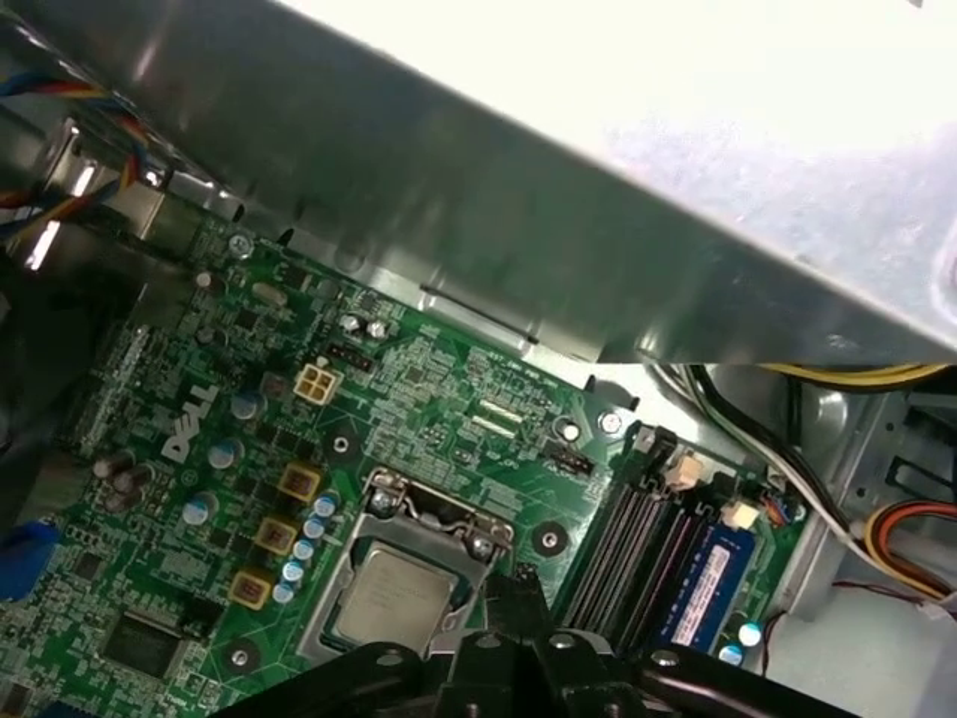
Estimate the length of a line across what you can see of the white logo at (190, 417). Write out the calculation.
True span ≈ 2.5 cm
Edges: (170, 459), (204, 389)
Span in the image = sqrt((204 - 170)^2 + (459 - 389)^2) = 78 px
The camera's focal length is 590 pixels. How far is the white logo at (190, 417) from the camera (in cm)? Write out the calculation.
Depth = focal length * true span / span in the image = 590 * 2.5 / 78 = 18.9 cm
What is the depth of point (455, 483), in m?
0.195
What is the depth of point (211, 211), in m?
0.195
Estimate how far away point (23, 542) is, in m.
0.173
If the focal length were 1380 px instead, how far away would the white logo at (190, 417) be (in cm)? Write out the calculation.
Depth = focal length * true span / span in the image = 1380 * 2.5 / 78 = 44.2 cm
